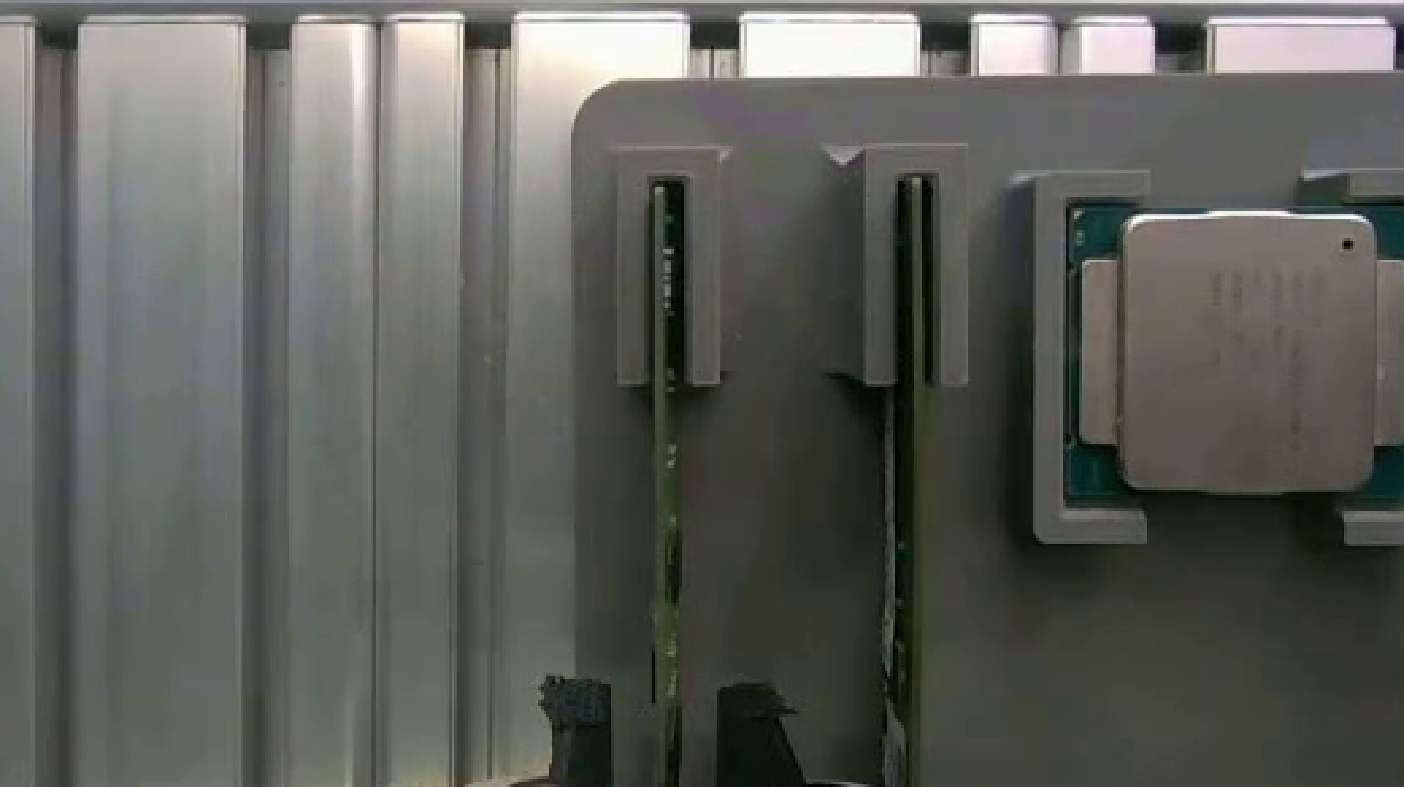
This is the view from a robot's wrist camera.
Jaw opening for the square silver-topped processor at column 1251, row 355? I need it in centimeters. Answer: 3.8 cm
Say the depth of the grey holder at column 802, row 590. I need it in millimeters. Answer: 178 mm
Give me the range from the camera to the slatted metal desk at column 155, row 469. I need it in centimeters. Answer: 19.2 cm
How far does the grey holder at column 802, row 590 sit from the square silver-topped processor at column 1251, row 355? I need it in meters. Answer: 0.079 m
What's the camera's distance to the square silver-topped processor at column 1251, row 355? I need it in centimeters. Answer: 16.1 cm
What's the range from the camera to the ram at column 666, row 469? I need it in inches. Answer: 6.4 in
